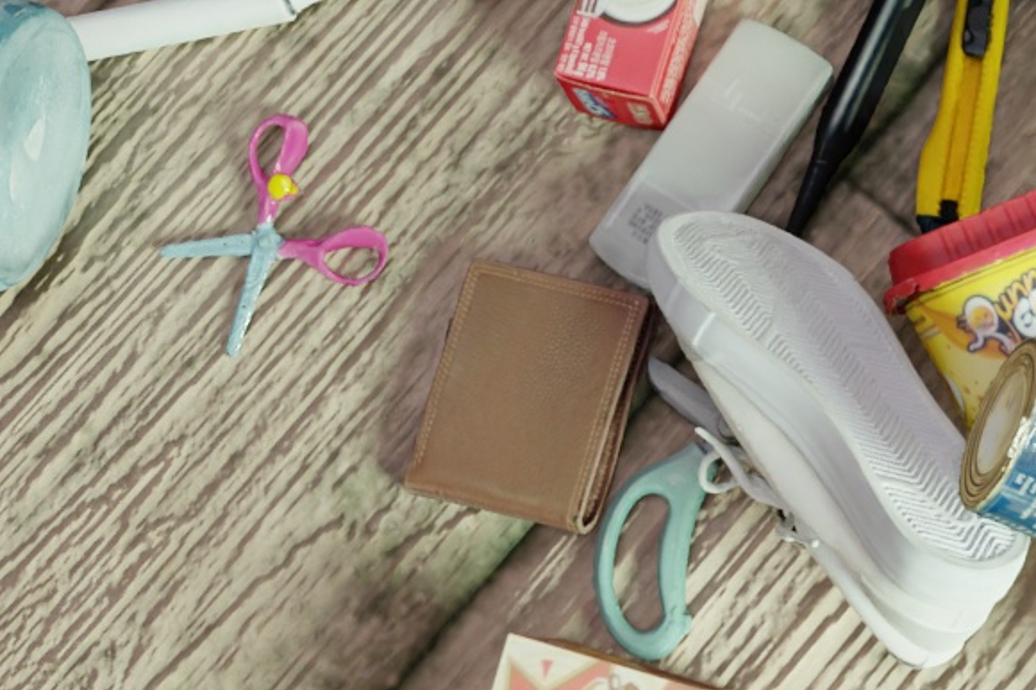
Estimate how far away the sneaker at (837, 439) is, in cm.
74.1
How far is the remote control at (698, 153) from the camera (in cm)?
83.3
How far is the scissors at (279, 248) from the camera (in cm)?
87.0
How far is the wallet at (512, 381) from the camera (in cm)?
81.0
